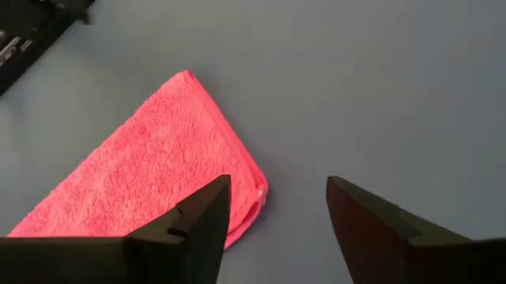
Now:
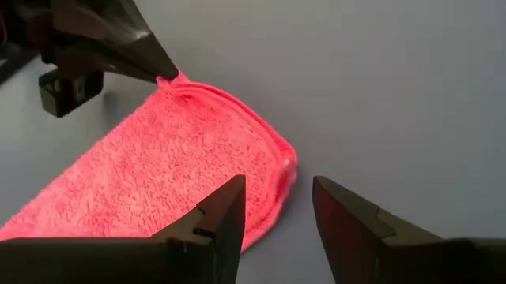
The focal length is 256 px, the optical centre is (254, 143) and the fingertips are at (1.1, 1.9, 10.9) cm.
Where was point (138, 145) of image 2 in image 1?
[129, 156]
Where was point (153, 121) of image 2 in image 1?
[142, 132]
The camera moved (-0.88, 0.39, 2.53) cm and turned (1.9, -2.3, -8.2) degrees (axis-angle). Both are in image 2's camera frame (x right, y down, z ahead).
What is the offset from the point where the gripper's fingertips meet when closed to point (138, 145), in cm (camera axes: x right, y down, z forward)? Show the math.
Same point in image 1: (129, 156)
Lens distortion: small
With the camera's turn undone = (129, 156) rotated by (-1.9, 2.3, 8.2) degrees = (140, 147)
Disparity in x = 140 - 138 = 2 px, too small to triangulate
Estimated depth: about 19.5 cm
Right of the camera = (x - centre x) * depth / focal length = (138 - 254) * 19.5 / 256 = -8.8 cm
Down from the camera = (y - centre y) * depth / focal length = (145 - 143) * 19.5 / 256 = 0.2 cm
Offset = (right, down, depth) - fingertips = (-8.8, 0.2, 19.5) - (1.1, 1.9, 10.9) = (-9.9, -1.7, 8.6) cm
Would the fingertips close on that exact spot? no
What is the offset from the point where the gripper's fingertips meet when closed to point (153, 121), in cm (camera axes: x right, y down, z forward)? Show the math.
Same point in image 1: (142, 132)
Lens distortion: small
With the camera's turn undone = (142, 132) rotated by (-1.9, 2.3, 8.2) degrees = (156, 126)
Disparity in y = 126 - 121 = 5 px, too small to triangulate
Estimated depth: about 19.7 cm
Right of the camera = (x - centre x) * depth / focal length = (153 - 254) * 19.7 / 256 = -7.8 cm
Down from the camera = (y - centre y) * depth / focal length = (121 - 143) * 19.7 / 256 = -1.7 cm
Offset = (right, down, depth) - fingertips = (-7.8, -1.7, 19.7) - (1.1, 1.9, 10.9) = (-8.9, -3.6, 8.8) cm
Would the fingertips close on that exact spot? no
